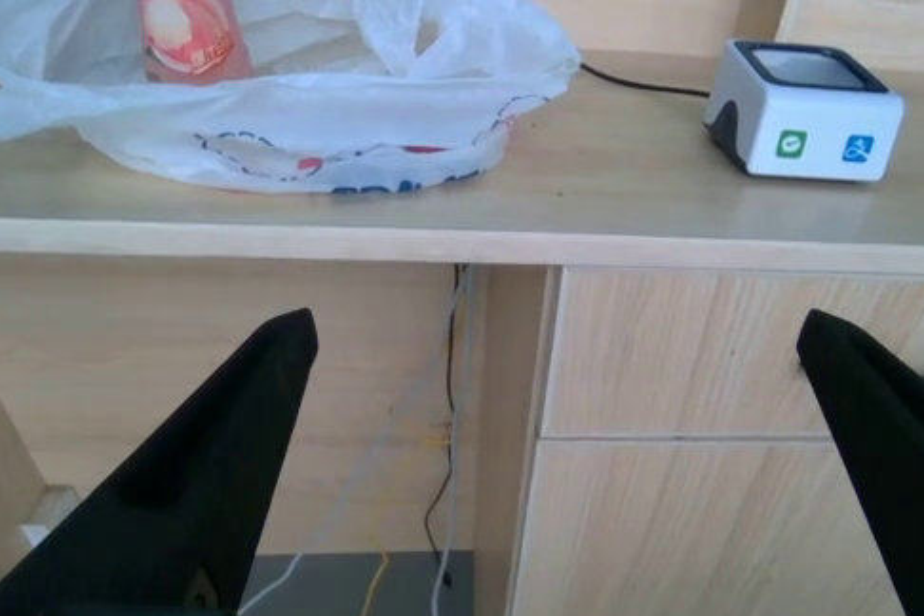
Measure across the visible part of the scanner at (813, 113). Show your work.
Actual span ~ 12.6 cm
Endpoints: (708, 104), (902, 121)
Span in pixels = sqrt((902 - 708)**2 + (121 - 104)**2) = 195 px
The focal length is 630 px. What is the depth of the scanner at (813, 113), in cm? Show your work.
Distance = focal length * actual span / span in pixels = 630 * 12.6 / 195 = 40.7 cm
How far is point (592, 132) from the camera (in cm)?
46.1
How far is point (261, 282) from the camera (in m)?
0.841
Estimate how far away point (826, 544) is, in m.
0.521
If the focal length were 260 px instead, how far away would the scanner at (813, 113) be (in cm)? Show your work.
Distance = focal length * actual span / span in pixels = 260 * 12.6 / 195 = 16.8 cm
